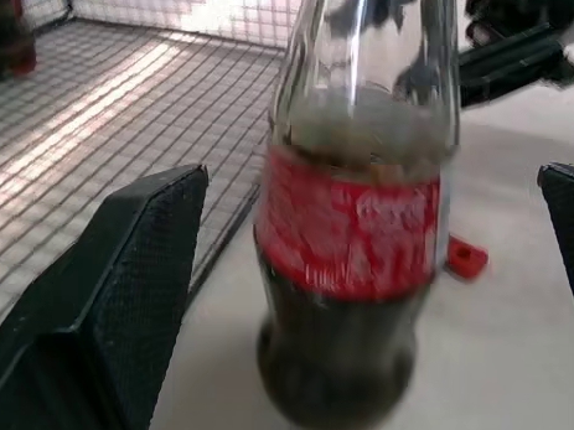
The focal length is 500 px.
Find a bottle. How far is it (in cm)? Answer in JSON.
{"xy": [351, 234], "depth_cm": 12.0}
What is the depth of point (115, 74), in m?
0.38
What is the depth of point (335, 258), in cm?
12.2
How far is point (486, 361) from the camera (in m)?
0.19
